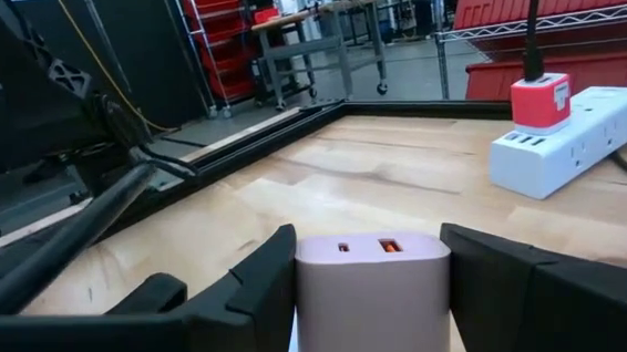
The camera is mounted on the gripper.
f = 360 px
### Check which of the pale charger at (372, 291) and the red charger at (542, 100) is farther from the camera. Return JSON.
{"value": "red charger"}

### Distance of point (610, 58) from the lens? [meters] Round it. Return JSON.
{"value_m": 1.03}

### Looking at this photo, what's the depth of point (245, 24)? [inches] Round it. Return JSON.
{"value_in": 171}

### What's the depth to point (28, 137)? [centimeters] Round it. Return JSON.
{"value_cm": 34}

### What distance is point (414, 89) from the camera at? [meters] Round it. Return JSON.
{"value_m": 3.09}

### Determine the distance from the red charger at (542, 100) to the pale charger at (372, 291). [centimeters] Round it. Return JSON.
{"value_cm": 25}

